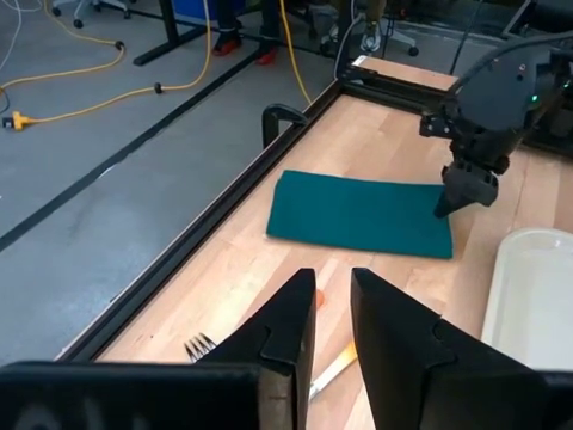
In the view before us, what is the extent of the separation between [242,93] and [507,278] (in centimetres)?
231.4

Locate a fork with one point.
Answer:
[202, 346]

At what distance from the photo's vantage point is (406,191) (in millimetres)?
546

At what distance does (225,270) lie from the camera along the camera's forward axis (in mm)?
461

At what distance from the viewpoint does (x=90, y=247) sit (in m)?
1.607

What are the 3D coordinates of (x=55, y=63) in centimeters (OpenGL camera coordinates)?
(-171.6, 112.1, -284.8)

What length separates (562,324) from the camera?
40.9cm

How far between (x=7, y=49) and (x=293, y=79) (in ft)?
7.492

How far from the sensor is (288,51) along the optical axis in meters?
2.970

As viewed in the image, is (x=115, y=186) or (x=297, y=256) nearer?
(x=297, y=256)

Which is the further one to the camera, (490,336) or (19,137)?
(19,137)

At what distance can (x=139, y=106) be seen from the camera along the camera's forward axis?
7.932ft

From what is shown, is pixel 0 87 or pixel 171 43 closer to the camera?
pixel 0 87

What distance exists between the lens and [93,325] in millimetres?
394

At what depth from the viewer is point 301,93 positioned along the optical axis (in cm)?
252.5

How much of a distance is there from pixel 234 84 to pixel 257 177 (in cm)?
223.4

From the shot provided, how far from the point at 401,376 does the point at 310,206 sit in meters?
0.465

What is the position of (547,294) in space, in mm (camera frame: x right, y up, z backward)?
(297, -90, -436)
